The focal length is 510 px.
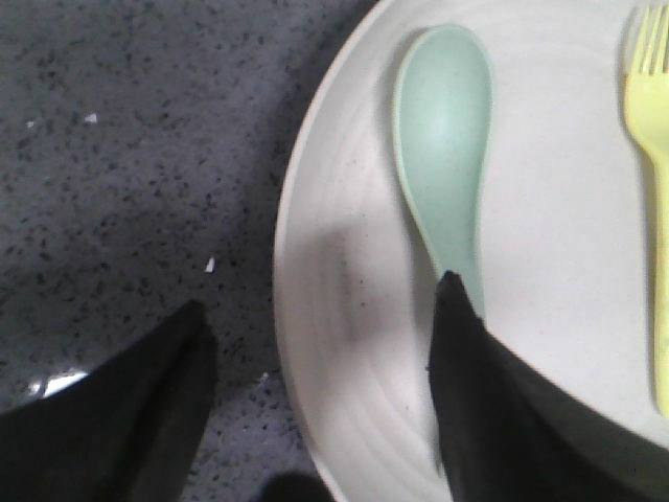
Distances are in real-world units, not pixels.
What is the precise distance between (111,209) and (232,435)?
0.081 m

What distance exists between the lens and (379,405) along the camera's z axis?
0.174 metres

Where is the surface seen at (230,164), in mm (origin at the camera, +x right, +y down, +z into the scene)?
(-34, -21, 167)

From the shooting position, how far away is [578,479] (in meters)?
0.064

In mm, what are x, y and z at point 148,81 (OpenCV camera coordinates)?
(-58, -46, 161)

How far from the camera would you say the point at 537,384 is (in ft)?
0.278

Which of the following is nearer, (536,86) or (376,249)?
(376,249)

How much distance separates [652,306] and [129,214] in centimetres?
20.3

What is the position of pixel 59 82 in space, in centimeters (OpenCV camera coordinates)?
(-8.2, -4.3, 15.4)

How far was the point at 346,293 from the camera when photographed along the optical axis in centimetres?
17.0

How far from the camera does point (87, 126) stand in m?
0.156

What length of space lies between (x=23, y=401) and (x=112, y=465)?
0.324 ft

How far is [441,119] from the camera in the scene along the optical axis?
16.2cm

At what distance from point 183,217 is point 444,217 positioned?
0.085 metres

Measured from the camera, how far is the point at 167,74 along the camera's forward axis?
163 mm

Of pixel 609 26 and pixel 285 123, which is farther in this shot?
pixel 609 26

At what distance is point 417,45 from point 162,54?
0.080m

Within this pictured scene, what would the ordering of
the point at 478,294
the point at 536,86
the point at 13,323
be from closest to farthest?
the point at 13,323 → the point at 478,294 → the point at 536,86

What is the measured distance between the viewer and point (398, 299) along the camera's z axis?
0.181 m

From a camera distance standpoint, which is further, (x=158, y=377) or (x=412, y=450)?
(x=412, y=450)

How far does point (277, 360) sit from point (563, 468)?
114 millimetres

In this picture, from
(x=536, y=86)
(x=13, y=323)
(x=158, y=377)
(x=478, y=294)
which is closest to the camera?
(x=158, y=377)

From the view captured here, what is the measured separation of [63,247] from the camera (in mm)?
153
